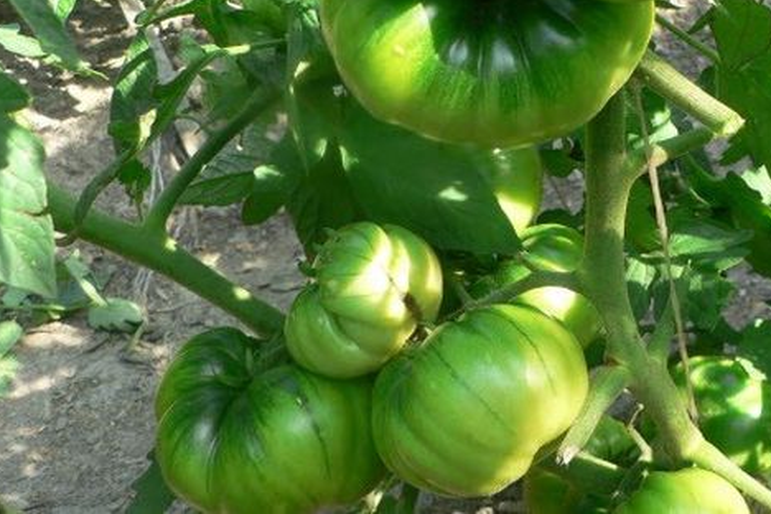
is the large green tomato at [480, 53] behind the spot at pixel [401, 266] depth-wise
No.
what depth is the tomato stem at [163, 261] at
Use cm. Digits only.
78.1
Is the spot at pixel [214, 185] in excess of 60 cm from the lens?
Yes.
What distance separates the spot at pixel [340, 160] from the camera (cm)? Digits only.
76.6
